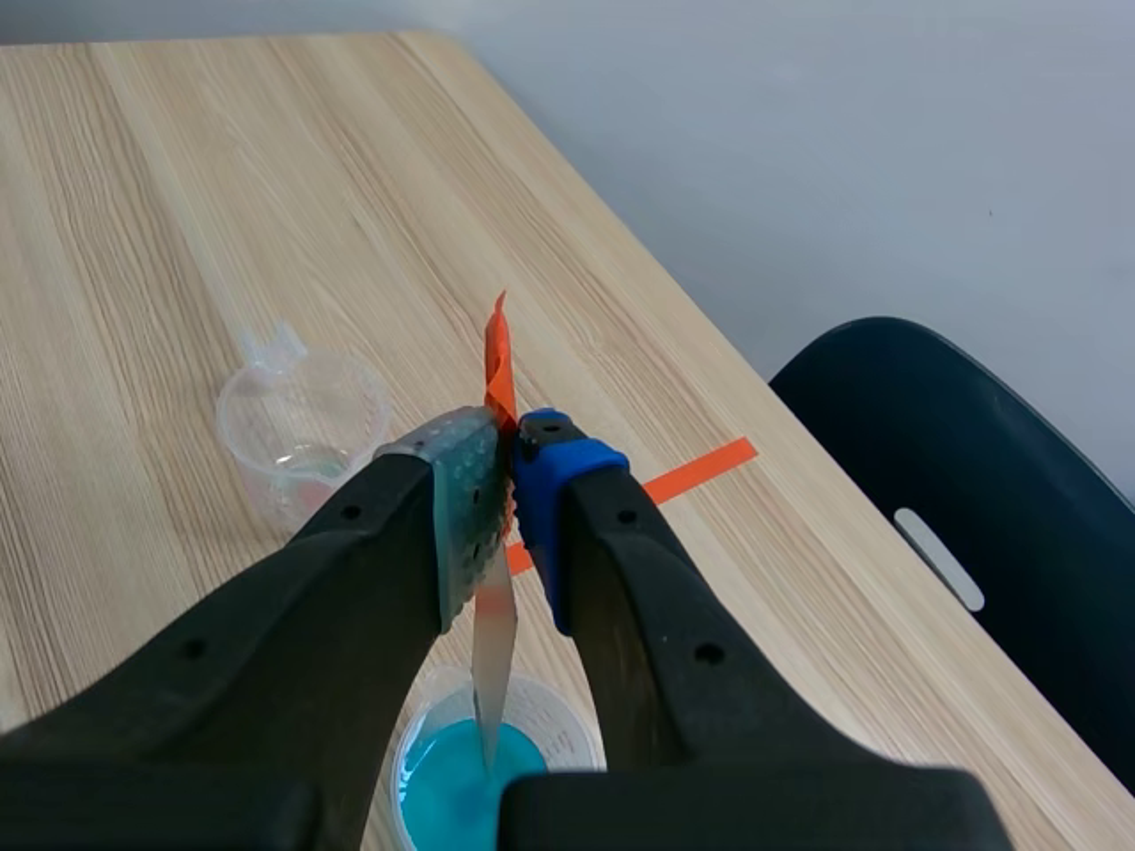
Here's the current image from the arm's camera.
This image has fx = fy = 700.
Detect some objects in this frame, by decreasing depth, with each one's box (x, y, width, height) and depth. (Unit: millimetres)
- black chair: [771, 317, 364, 474], 612 mm
- orange tape strip: [507, 438, 250, 136], 551 mm
- clear plastic cup: [216, 324, 174, 208], 486 mm
- cup with blue liquid: [390, 667, 211, 184], 363 mm
- clear plastic cup: [388, 667, 215, 184], 344 mm

